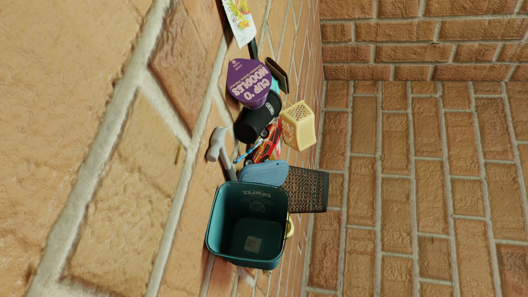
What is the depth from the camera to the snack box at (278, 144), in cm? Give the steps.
Edge pixels: (277, 116), (275, 159)
Actual size across the view ≈ 18.0 cm
Size in the image = √((277 − 275)² + (159 − 116)²) = 43 px
Focal length ≈ 380 px
Distance from the camera = focal length × actual size / size in the image = 380 × 18.0 / 43 = 159.1 cm
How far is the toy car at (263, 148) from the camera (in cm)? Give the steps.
Edge pixels: (272, 124), (244, 166)
Actual size across the view ≈ 16.6 cm
Size in the image = √((272 − 244)² + (166 − 124)²) = 50 px
Distance from the camera = focal length × actual size / size in the image = 380 × 16.6 / 50 = 126.2 cm
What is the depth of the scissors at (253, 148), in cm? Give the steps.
Edge pixels: (257, 143), (247, 154)
Actual size across the view ≈ 5.2 cm
Size in the image = √((257 − 247)² + (154 − 143)²) = 15 px
Distance from the camera = focal length × actual size / size in the image = 380 × 5.2 / 15 = 131.7 cm
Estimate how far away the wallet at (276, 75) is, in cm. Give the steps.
Edge pixels: (267, 57), (288, 93)
Actual size across the view ≈ 14.6 cm
Size in the image = √((288 − 267)² + (93 − 57)²) = 42 px
Distance from the camera = focal length × actual size / size in the image = 380 × 14.6 / 42 = 132.1 cm
